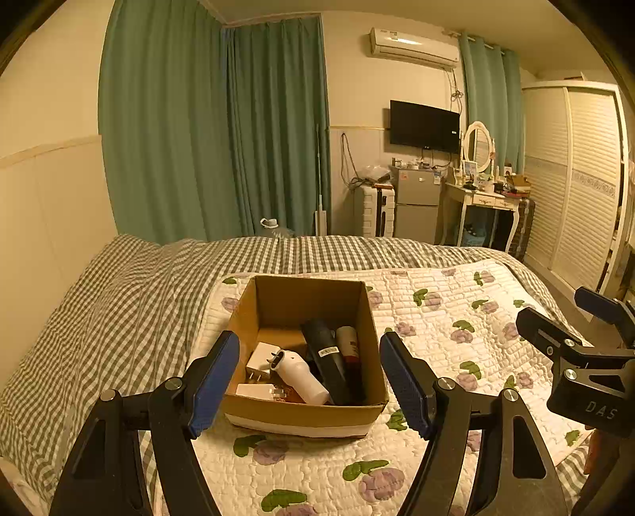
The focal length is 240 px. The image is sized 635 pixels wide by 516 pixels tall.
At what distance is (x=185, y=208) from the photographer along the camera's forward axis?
1356 millimetres

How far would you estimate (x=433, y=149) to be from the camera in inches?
73.78

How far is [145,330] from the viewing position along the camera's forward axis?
0.364 meters

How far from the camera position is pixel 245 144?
6.770ft

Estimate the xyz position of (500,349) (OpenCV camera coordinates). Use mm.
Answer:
(370, 149, 341)

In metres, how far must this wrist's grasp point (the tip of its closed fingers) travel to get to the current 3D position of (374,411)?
0.146

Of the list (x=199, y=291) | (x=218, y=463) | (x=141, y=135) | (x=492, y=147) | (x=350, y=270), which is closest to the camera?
(x=218, y=463)

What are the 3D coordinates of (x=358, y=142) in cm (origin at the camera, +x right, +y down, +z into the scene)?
(46.5, -118.3, 198.5)

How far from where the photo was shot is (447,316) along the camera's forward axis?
45.2 centimetres

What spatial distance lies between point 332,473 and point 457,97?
2.828m

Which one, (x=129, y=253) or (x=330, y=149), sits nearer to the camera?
(x=129, y=253)

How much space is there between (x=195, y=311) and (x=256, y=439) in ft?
0.853

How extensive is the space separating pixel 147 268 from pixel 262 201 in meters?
1.904

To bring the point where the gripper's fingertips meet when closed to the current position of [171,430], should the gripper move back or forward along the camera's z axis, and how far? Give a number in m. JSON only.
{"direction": "back", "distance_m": 0.075}

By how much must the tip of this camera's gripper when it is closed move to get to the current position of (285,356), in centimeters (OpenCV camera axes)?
(-3.0, 8.6, 20.0)

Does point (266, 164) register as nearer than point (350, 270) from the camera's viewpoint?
No

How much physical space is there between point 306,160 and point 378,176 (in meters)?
0.759

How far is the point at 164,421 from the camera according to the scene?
2.29 inches

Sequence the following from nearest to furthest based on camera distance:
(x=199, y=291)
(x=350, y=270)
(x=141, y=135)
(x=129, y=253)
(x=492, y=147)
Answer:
(x=199, y=291)
(x=350, y=270)
(x=129, y=253)
(x=141, y=135)
(x=492, y=147)

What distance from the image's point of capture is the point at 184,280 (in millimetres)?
509

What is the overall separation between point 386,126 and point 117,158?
210.7 cm

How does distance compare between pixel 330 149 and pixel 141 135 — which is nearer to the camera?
pixel 141 135

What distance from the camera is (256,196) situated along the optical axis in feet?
7.588

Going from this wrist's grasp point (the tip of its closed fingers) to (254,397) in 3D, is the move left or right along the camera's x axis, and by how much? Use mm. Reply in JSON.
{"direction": "left", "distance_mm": 70}

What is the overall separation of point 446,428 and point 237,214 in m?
2.436

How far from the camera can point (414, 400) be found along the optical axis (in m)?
0.077

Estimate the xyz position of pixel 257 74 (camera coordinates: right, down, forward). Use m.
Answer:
(-0.476, -1.869, 1.723)
